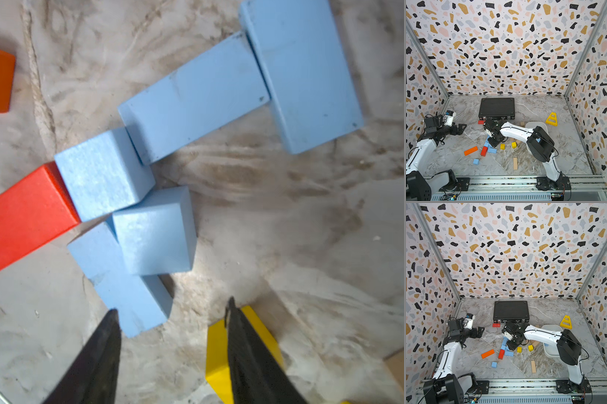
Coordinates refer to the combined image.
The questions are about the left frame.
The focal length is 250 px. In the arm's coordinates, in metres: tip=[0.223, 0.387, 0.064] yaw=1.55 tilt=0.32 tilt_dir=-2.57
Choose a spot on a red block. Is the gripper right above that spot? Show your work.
Red block: pixel (16, 217)
Going straight down, the gripper lands at: (191, 262)
Error right in the image ≈ -0.078 m
Error up in the image ≈ 0.029 m
Image right, in the arm's axes = (cos(yaw), sin(yaw)) = (cos(1.55), sin(1.55)) = (0.021, 1.000)
Image up, in the arm's axes = (-sin(yaw), cos(yaw)) = (-1.000, 0.021)
Move = error right × image right + error up × image up = -0.078 × (0.021, 1.000) + 0.029 × (-1.000, 0.021) = (-0.031, -0.077) m
Target = tip + move = (0.223, 0.387) + (-0.031, -0.077) = (0.192, 0.310) m
Distance to move = √((-0.031)² + (-0.077)²) = 0.083 m
Lined up (within 0.02 m)? 0.083 ≥ 0.02, so no
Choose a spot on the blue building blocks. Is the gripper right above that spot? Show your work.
Blue building blocks: pixel (101, 175)
Going straight down, the gripper lands at: (191, 262)
Error right in the image ≈ -0.034 m
Error up in the image ≈ 0.050 m
Image right, in the arm's axes = (cos(yaw), sin(yaw)) = (cos(1.55), sin(1.55)) = (0.021, 1.000)
Image up, in the arm's axes = (-sin(yaw), cos(yaw)) = (-1.000, 0.021)
Move = error right × image right + error up × image up = -0.034 × (0.021, 1.000) + 0.050 × (-1.000, 0.021) = (-0.051, -0.033) m
Target = tip + move = (0.223, 0.387) + (-0.051, -0.033) = (0.172, 0.354) m
Distance to move = √((-0.051)² + (-0.033)²) = 0.061 m
Lined up (within 0.02 m)? 0.061 ≥ 0.02, so no
